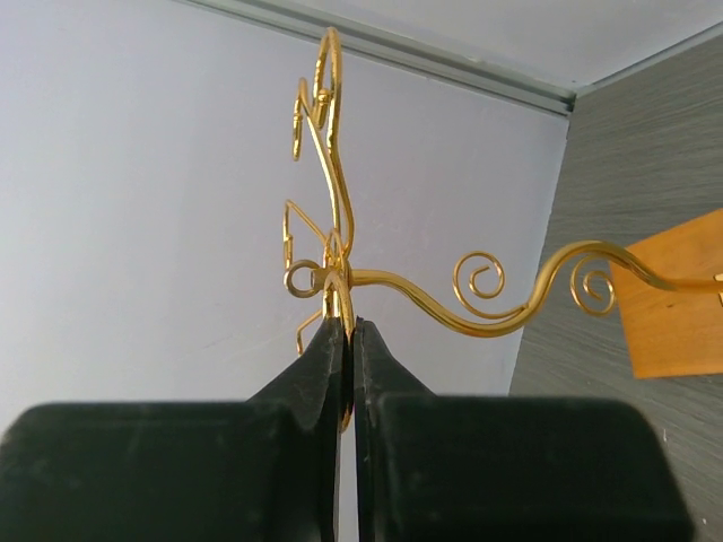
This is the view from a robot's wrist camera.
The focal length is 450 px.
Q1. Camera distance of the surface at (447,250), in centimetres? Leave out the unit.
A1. 65.1

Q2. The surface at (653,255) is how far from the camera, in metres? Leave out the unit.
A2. 0.395

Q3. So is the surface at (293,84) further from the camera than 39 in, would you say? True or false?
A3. false

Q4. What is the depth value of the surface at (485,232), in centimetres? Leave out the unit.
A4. 65.8

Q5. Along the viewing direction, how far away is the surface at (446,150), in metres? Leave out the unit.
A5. 0.636

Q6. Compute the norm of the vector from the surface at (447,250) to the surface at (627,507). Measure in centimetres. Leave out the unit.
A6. 63.5

